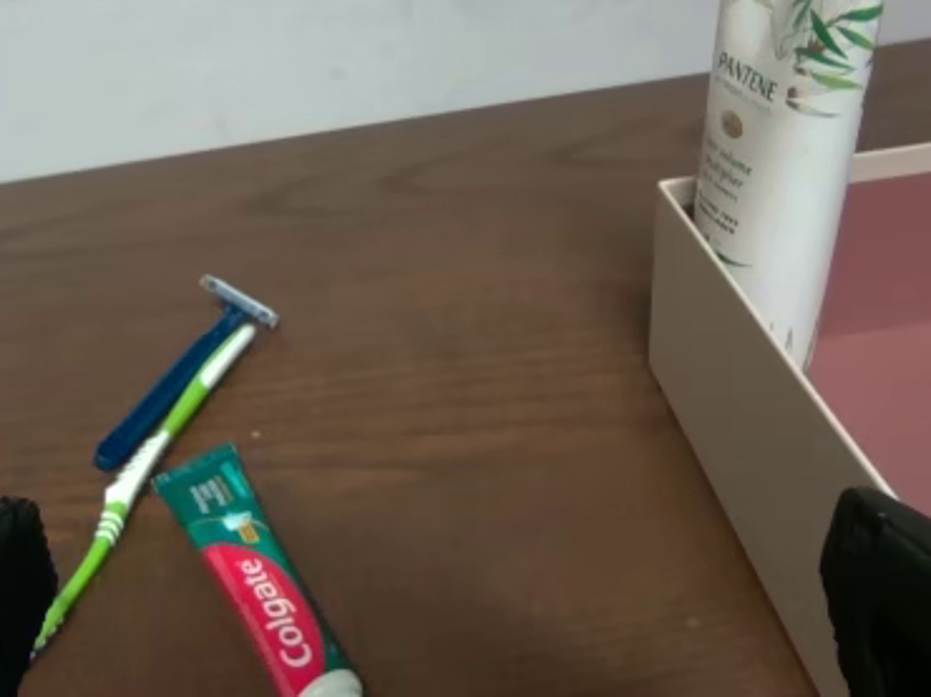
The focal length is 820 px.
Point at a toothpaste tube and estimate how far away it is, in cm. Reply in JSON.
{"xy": [205, 491], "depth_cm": 31.4}
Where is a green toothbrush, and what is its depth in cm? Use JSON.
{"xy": [127, 484], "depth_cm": 32.1}
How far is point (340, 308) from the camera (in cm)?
42.6
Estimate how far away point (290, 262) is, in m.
0.47
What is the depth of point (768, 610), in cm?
26.2
